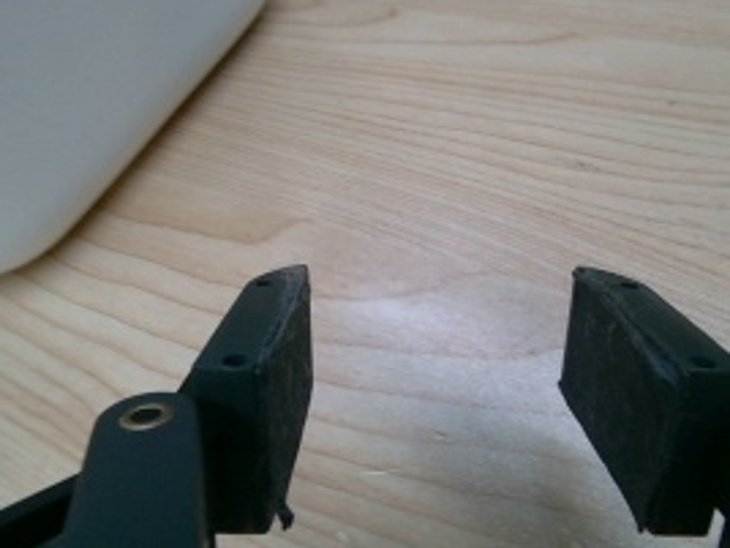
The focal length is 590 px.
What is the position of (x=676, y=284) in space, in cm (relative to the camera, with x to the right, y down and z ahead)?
(7.4, 0.3, 13.6)

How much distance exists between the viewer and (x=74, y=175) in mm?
171

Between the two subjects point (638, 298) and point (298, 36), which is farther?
point (298, 36)

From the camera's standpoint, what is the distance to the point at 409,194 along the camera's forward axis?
6.62 inches

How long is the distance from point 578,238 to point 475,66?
75 mm

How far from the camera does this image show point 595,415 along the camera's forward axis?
0.09 metres

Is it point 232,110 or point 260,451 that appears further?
point 232,110

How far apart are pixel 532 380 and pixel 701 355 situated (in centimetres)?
6.2

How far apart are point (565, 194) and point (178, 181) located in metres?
0.12

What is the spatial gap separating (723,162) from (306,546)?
141 millimetres

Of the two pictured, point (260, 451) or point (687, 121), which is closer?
point (260, 451)

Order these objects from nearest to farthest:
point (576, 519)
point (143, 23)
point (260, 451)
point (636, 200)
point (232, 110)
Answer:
point (260, 451) → point (576, 519) → point (636, 200) → point (143, 23) → point (232, 110)

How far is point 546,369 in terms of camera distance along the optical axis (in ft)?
0.43

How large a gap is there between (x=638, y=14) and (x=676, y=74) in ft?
0.10

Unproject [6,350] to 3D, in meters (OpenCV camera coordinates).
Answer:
(-0.099, 0.021, 0.167)

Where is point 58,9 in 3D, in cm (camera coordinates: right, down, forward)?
(-7.5, -6.5, 15.1)

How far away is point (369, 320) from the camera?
14.9 centimetres

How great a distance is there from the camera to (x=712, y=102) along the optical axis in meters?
0.16

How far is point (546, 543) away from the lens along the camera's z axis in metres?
0.11

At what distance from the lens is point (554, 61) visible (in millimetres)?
186

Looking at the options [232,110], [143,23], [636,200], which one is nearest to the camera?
[636,200]

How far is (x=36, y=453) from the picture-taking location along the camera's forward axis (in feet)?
0.48
